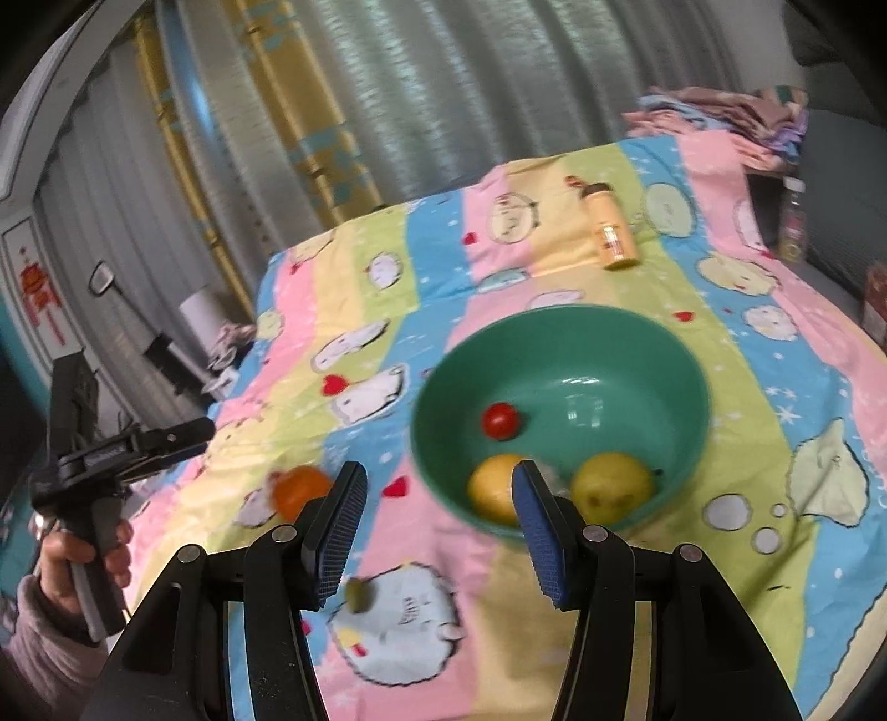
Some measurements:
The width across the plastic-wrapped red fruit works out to 0.033 meters.
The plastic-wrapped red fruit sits 0.278 meters from the camera.
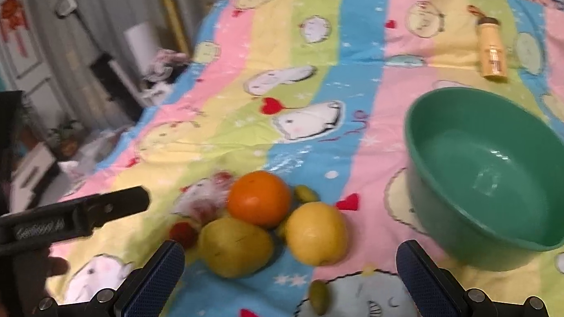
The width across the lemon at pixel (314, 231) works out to 0.053 meters.
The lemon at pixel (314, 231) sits 0.200 meters from the camera.
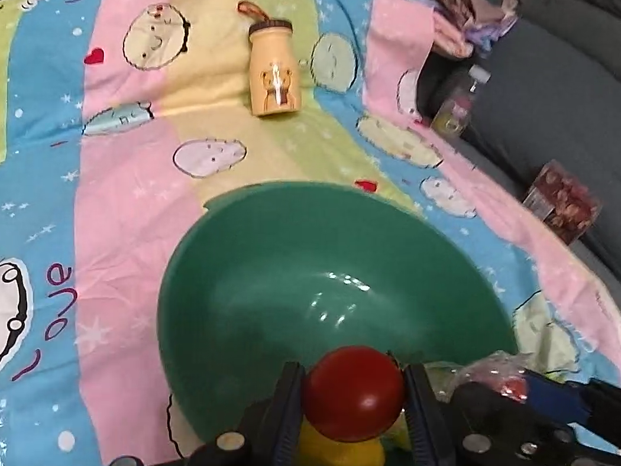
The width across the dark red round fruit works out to 0.031 meters.
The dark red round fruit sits 0.103 meters from the camera.
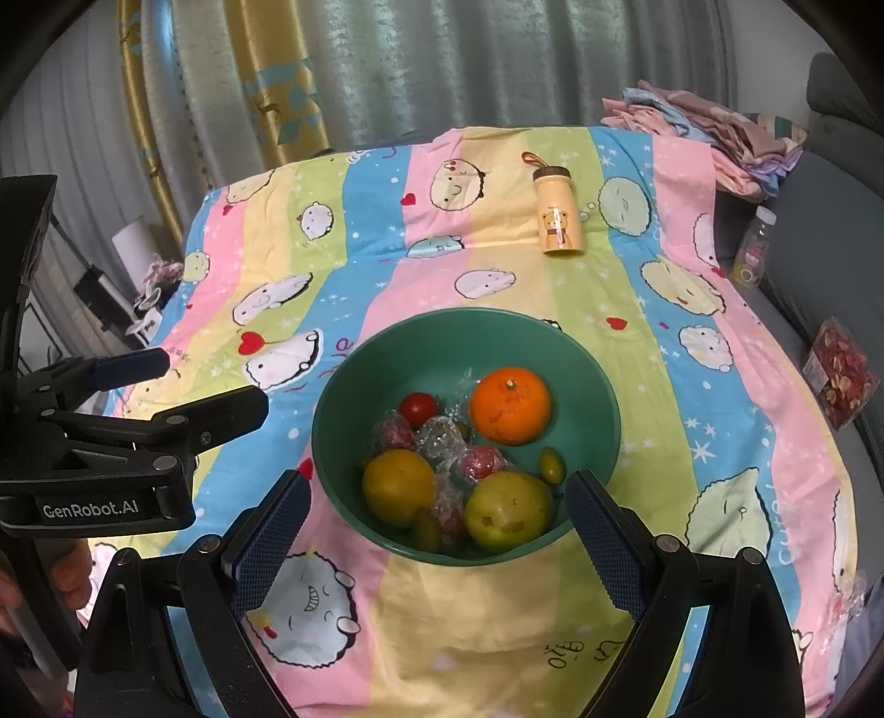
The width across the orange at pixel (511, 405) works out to 0.065 meters.
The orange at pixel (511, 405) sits 0.252 meters from the camera.
